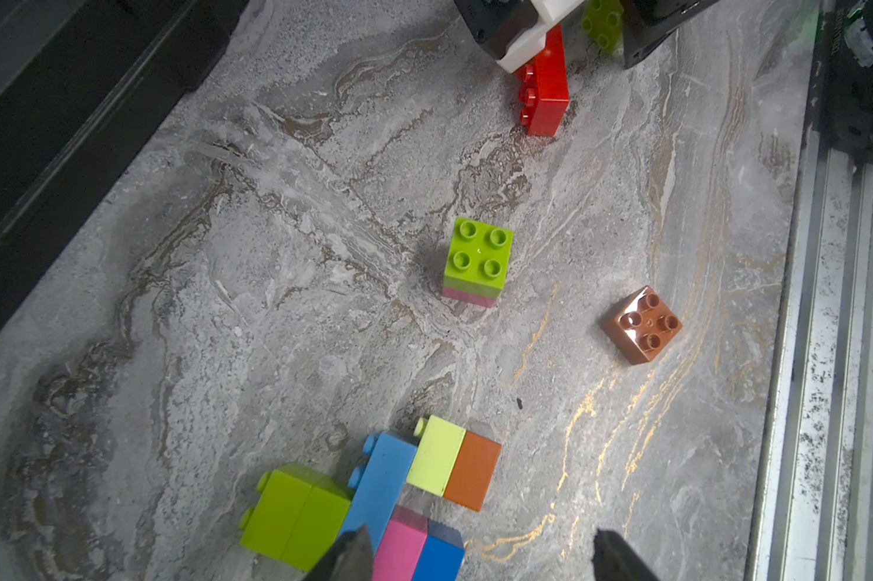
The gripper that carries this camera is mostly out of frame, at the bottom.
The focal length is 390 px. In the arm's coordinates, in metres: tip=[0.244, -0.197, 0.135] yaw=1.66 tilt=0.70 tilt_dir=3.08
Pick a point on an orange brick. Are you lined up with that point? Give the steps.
Orange brick: at (477, 458)
Spot straight below the gripper: (459, 492)
Gap right in the picture ≈ 0.008 m
Gap up in the picture ≈ 0.014 m
Picture right, in the arm's axes = (cos(yaw), sin(yaw)) = (cos(1.66), sin(1.66)) = (-0.089, 0.996)
Picture up, in the arm's axes = (-sin(yaw), cos(yaw)) = (-0.996, -0.089)
Move = gap right × picture right + gap up × picture up = 0.008 × (-0.089, 0.996) + 0.014 × (-0.996, -0.089) = (-0.015, 0.007) m
Goal = tip + move = (0.244, -0.197) + (-0.015, 0.007) = (0.229, -0.190) m
Distance to move = √((-0.015)² + 0.007²) = 0.017 m
Lined up (within 0.02 m)? 0.017 < 0.02, so yes
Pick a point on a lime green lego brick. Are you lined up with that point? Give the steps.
Lime green lego brick: at (441, 435)
Spot straight below the gripper: (459, 492)
Gap right in the picture ≈ -0.009 m
Gap up in the picture ≈ 0.024 m
Picture right, in the arm's axes = (cos(yaw), sin(yaw)) = (cos(1.66), sin(1.66)) = (-0.089, 0.996)
Picture up, in the arm's axes = (-sin(yaw), cos(yaw)) = (-0.996, -0.089)
Move = gap right × picture right + gap up × picture up = -0.009 × (-0.089, 0.996) + 0.024 × (-0.996, -0.089) = (-0.023, -0.011) m
Goal = tip + move = (0.244, -0.197) + (-0.023, -0.011) = (0.221, -0.208) m
Distance to move = √((-0.023)² + (-0.011)²) = 0.025 m
Lined up (within 0.02 m)? 0.025 ≥ 0.02, so no
